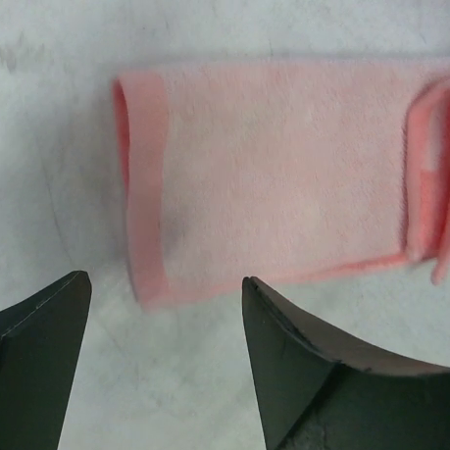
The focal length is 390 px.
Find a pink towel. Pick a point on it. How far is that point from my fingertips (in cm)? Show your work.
Where the fingertips would meet: at (164, 284), depth ≈ 14.9 cm
Pink towel: at (287, 171), depth ≈ 20.7 cm
Ahead = object depth - fingertip depth = 20.7 - 14.9 = 5.8 cm
Right of the fingertips ≈ 6.4 cm
Down from the fingertips ≈ -5.4 cm
Straight-line distance = sqrt(ahead^2 + right^2 + down^2) = sqrt(5.8^2 + 6.4^2 + (-5.4)^2) = 10.2 cm
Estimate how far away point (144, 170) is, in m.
0.181
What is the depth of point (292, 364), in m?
0.087
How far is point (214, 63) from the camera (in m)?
0.181
